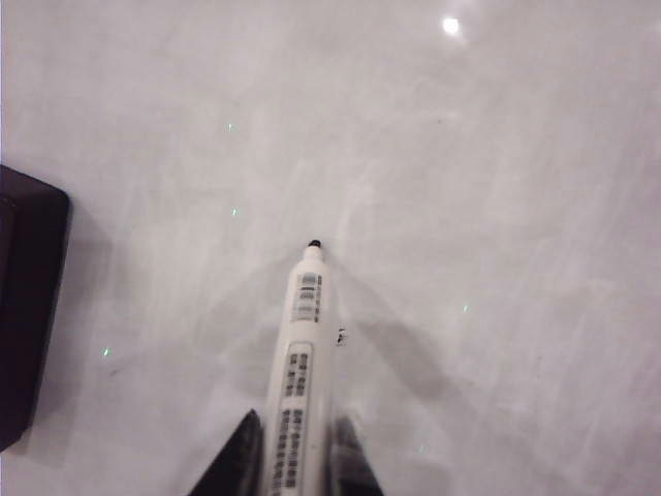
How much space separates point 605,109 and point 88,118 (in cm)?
18.0

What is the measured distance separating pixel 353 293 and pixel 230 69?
91mm

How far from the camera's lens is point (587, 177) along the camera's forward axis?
0.15m

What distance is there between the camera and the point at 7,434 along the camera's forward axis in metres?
0.20

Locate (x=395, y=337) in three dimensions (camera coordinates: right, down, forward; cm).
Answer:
(2.2, 3.4, 17.7)

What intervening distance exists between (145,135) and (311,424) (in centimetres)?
13.0

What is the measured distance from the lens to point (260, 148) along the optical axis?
0.555ft

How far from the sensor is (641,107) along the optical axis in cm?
14.6

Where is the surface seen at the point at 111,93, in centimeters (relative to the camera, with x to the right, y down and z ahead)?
(-8.3, -5.6, 17.4)

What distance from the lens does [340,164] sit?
166 mm

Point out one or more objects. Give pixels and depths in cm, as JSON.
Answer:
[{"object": "eraser", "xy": [26, 310], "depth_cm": 18.5}, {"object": "marker", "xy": [300, 352], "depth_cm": 11.1}]

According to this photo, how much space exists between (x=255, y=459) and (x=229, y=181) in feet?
0.37

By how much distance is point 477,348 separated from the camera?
6.79 inches

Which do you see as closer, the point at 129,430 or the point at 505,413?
the point at 505,413

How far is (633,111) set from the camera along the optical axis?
0.480 ft

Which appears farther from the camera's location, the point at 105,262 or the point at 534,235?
the point at 105,262

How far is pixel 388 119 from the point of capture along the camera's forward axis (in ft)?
0.52

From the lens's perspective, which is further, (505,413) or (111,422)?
(111,422)
